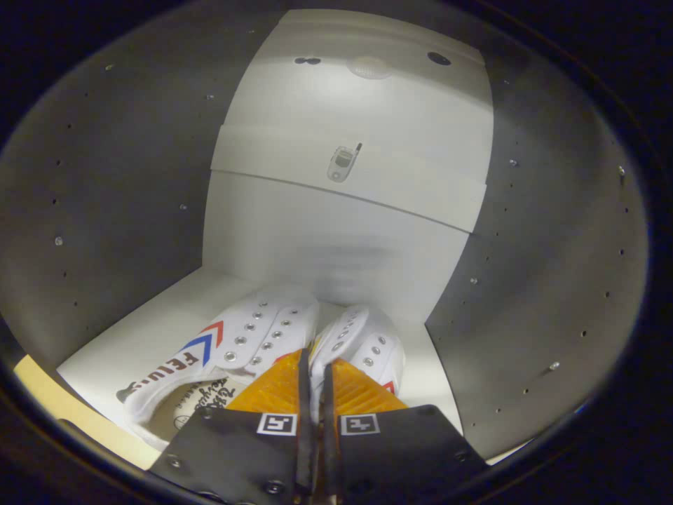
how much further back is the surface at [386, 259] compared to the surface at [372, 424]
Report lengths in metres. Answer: ~0.203 meters
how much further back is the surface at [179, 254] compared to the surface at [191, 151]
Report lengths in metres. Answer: ~0.040 meters
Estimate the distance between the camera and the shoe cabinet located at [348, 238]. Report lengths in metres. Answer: ~0.259 meters
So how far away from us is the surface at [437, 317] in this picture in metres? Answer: ~0.257 meters
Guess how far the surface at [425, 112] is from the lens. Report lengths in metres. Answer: ~0.206 meters
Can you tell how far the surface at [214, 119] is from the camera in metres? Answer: ~0.202 meters
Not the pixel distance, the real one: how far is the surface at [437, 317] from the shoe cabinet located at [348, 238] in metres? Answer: ~0.158 meters
